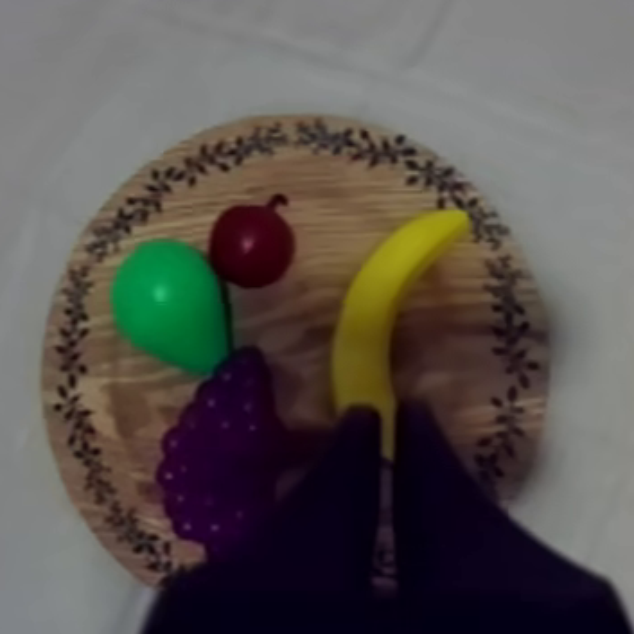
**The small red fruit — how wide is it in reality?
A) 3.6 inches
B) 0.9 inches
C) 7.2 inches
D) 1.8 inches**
D

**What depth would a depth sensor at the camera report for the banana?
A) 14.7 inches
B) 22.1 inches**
A

